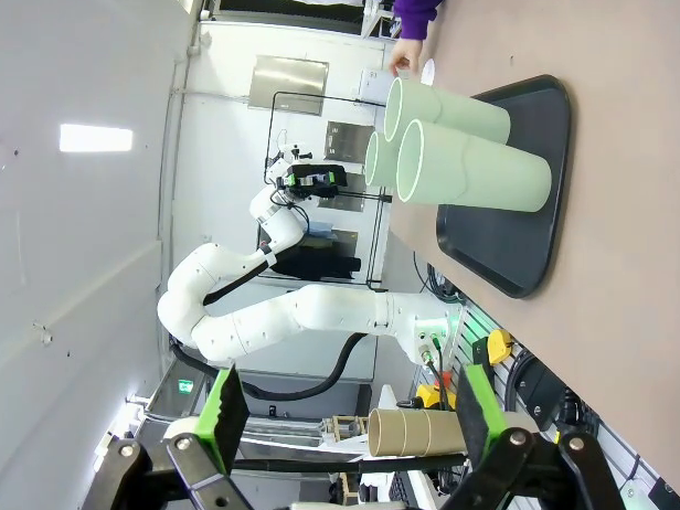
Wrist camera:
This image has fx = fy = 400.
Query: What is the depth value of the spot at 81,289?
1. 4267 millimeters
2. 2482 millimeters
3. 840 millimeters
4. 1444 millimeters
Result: 2
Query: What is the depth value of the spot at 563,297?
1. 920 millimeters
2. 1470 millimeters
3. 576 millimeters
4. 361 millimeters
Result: 4
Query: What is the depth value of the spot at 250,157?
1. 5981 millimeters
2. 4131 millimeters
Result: 2
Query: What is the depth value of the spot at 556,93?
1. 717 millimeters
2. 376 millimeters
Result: 2
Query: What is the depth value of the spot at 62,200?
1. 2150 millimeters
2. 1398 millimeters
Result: 1
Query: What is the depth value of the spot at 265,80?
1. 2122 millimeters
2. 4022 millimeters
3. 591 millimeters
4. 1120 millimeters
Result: 2
